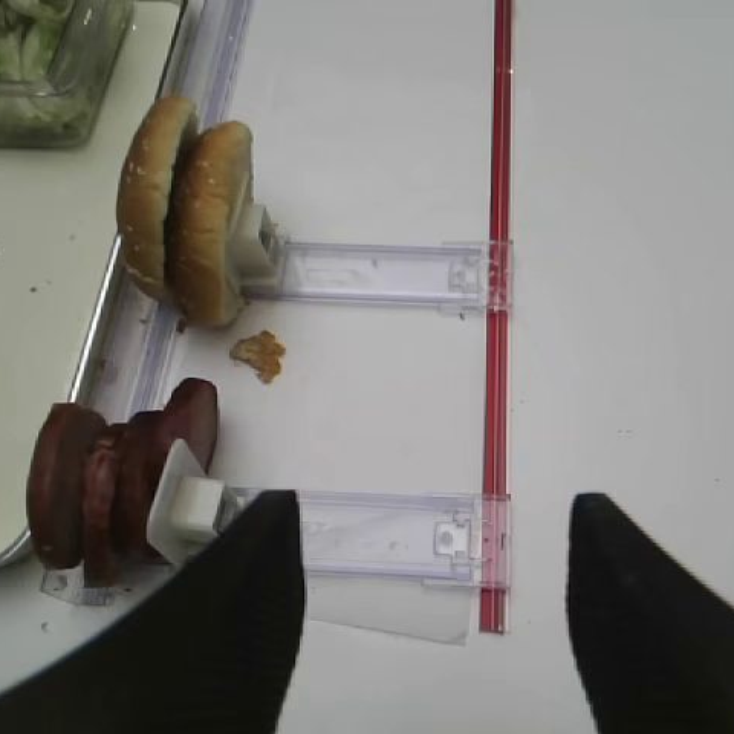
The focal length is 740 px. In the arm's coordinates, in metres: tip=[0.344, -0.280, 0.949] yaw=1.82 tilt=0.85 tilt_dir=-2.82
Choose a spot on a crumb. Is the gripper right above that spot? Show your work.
Crumb: pixel (260, 350)
Where the gripper would land: (468, 655)
Offset right in the image ≈ -0.098 m
Offset up in the image ≈ 0.134 m
Image right, in the arm's axes = (cos(yaw), sin(yaw)) = (cos(1.82), sin(1.82)) = (-0.247, 0.969)
Image up, in the arm's axes = (-sin(yaw), cos(yaw)) = (-0.969, -0.247)
Move = offset right * image right + offset up * image up = -0.098 * (-0.247, 0.969) + 0.134 * (-0.969, -0.247) = (-0.106, -0.128) m
Goal = tip + move = (0.344, -0.280) + (-0.106, -0.128) = (0.238, -0.408) m
Distance to move = sqrt((-0.106)^2 + (-0.128)^2) = 0.166 m
Lined up (within 0.02 m)? 0.166 >= 0.02, so no
